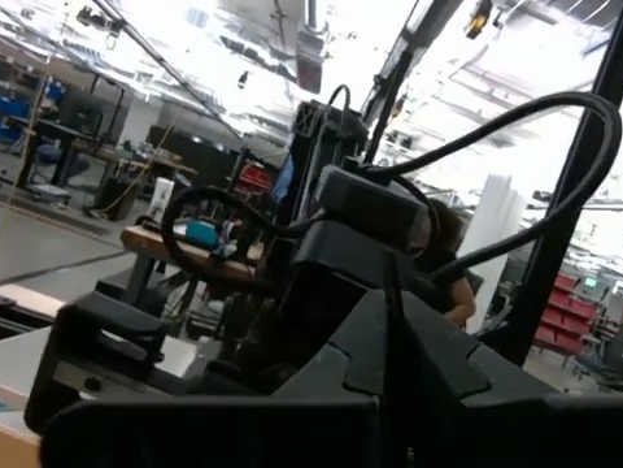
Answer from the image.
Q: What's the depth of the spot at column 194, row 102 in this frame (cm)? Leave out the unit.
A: 514.0
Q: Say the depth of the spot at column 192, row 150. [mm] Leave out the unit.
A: 5135
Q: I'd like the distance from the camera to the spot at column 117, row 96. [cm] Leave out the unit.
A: 510.6
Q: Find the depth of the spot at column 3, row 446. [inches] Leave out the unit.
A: 11.9
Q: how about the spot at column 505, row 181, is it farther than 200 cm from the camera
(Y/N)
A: Y.
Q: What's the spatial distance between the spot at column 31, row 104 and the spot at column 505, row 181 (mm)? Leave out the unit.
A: 5358
